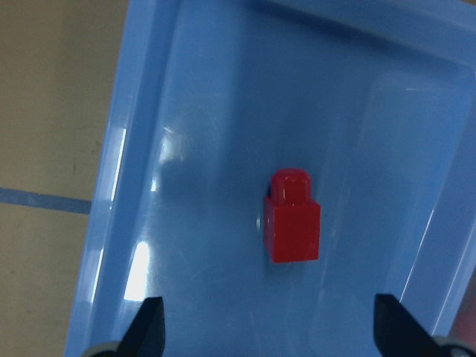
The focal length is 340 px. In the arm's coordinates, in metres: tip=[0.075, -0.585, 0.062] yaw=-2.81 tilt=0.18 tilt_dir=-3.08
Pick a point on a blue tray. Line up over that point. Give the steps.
Blue tray: at (352, 92)
Spot straight below the gripper: (241, 250)
Offset right in the picture ~ 0.074 m
Offset up in the picture ~ 0.100 m
Picture right, in the arm's axes = (cos(yaw), sin(yaw)) = (cos(-2.81), sin(-2.81)) = (-0.946, -0.326)
Picture up, in the arm's axes = (-sin(yaw), cos(yaw)) = (0.326, -0.946)
Move = offset right * picture right + offset up * picture up = 0.074 * (-0.946, -0.326) + 0.100 * (0.326, -0.946) = (-0.037, -0.119) m
New position = tip + move = (0.075, -0.585) + (-0.037, -0.119) = (0.038, -0.704) m
Distance to move = sqrt((-0.037)**2 + (-0.119)**2) = 0.125 m
Lined up to begin with (within 0.02 m)? 0.125 >= 0.02, so no
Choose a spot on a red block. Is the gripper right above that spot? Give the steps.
Red block: at (291, 212)
Spot straight below the gripper: (241, 250)
Offset right in the picture ~ 0.027 m
Offset up in the picture ~ 0.030 m
Picture right, in the arm's axes = (cos(yaw), sin(yaw)) = (cos(-2.81), sin(-2.81)) = (-0.946, -0.326)
Picture up, in the arm's axes = (-sin(yaw), cos(yaw)) = (0.326, -0.946)
Move = offset right * picture right + offset up * picture up = 0.027 * (-0.946, -0.326) + 0.030 * (0.326, -0.946) = (-0.016, -0.037) m
New position = tip + move = (0.075, -0.585) + (-0.016, -0.037) = (0.059, -0.622) m
Distance to move = sqrt((-0.016)**2 + (-0.037)**2) = 0.040 m
Lined up (within 0.02 m)? 0.040 >= 0.02, so no
